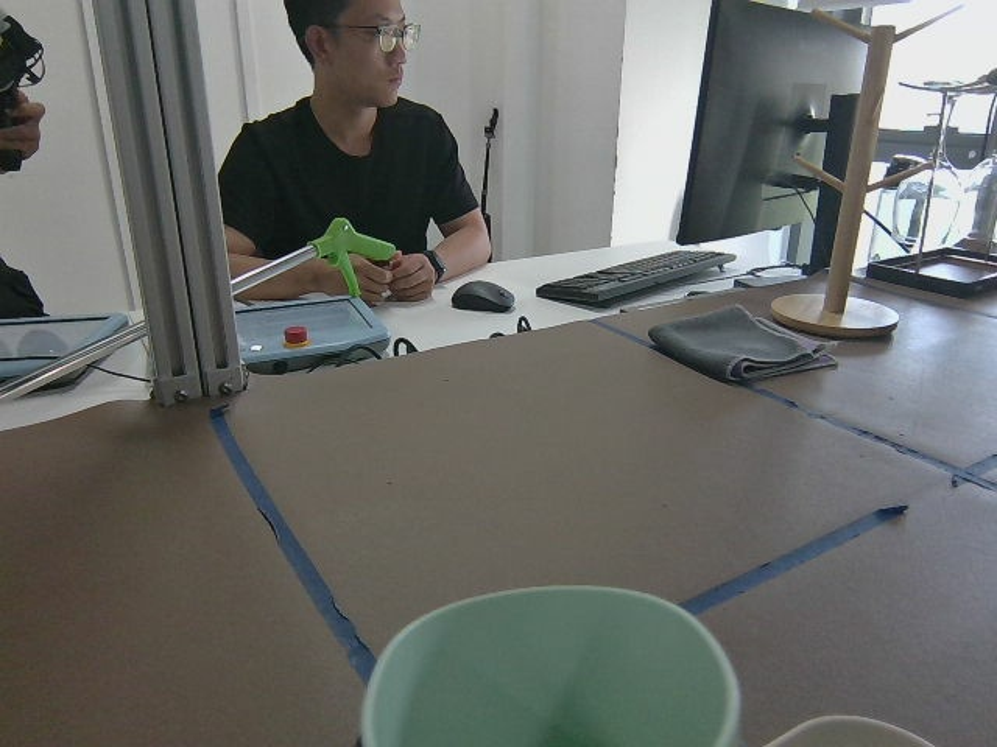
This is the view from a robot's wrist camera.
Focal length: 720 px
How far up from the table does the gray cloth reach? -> 2.2cm
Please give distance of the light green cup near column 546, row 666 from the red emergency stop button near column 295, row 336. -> 79.1cm
